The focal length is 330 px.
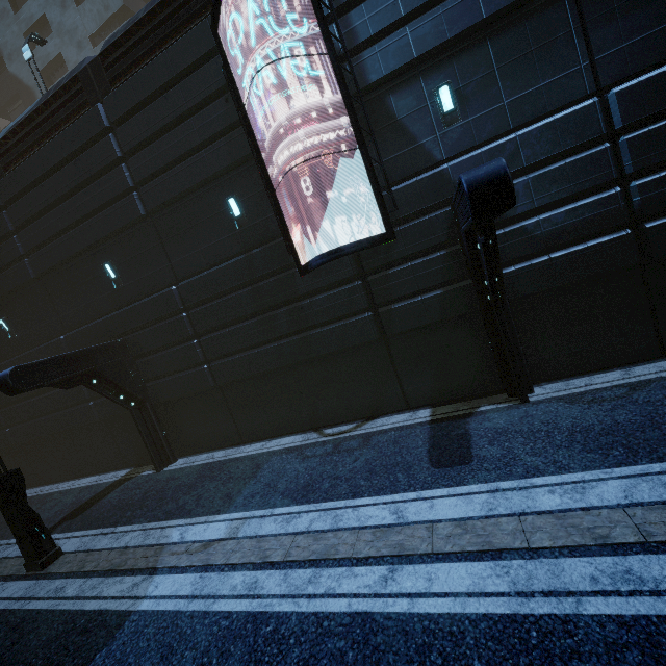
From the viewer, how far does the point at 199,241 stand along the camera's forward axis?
34.6 feet

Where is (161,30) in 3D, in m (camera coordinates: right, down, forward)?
(-4.92, -8.69, 9.57)

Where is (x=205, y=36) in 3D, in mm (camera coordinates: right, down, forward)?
(-3409, -7918, 8906)

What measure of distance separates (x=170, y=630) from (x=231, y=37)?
42.0 ft

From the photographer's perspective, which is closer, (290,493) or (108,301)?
(290,493)

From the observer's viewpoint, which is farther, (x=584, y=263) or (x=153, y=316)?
(x=153, y=316)

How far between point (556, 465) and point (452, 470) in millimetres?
1710

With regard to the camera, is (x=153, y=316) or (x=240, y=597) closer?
(x=240, y=597)

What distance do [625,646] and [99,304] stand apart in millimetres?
15175

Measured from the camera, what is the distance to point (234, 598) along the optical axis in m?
5.18

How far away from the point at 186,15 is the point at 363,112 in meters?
6.04

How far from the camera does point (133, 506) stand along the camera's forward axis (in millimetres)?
9883

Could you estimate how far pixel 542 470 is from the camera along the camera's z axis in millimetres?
5547

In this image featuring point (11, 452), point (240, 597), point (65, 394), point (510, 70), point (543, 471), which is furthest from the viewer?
point (11, 452)

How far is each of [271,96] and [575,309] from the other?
30.7 feet

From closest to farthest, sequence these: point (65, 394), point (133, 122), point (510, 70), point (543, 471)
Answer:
point (543, 471) → point (510, 70) → point (133, 122) → point (65, 394)

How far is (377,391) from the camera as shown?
9875mm

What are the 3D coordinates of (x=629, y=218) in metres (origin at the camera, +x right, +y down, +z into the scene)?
(6.36, -2.47, 7.16)

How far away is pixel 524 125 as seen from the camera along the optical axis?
7648mm

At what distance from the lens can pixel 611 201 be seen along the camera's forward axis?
281 inches

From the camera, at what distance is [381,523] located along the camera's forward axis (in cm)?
569

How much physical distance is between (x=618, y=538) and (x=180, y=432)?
12.6 m

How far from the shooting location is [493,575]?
4.12 meters
